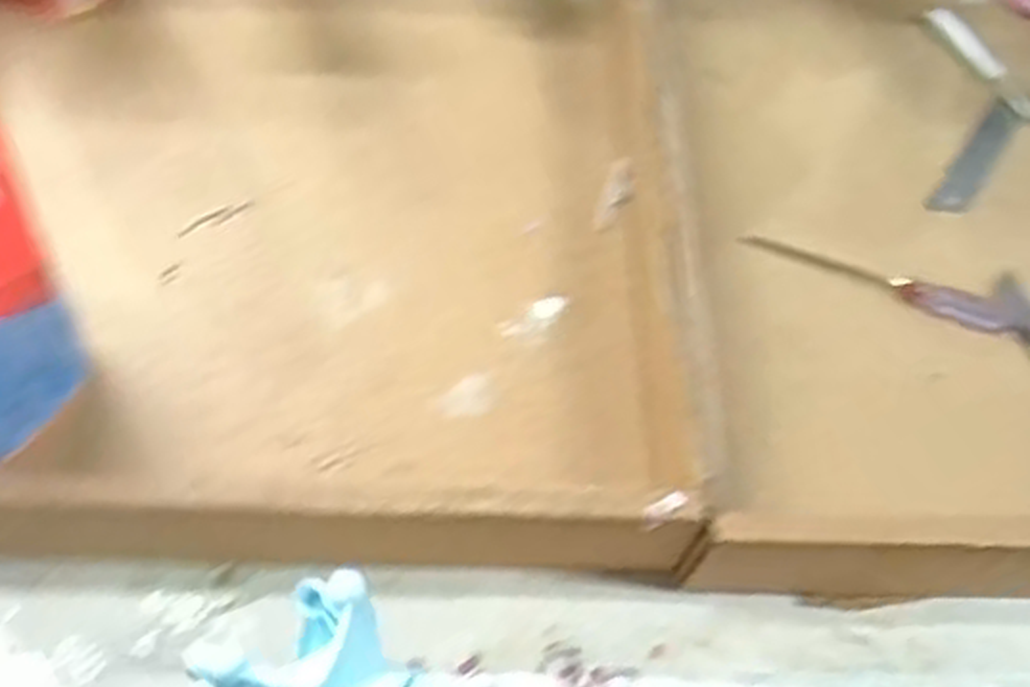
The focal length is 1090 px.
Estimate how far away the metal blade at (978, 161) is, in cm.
54.1
